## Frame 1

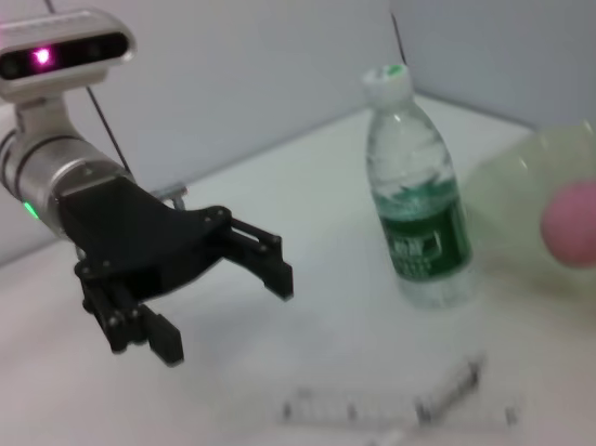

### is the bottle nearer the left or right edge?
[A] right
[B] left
[A]

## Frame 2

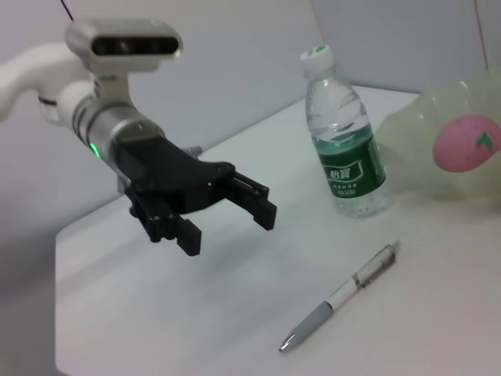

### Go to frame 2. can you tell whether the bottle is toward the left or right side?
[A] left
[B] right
[B]

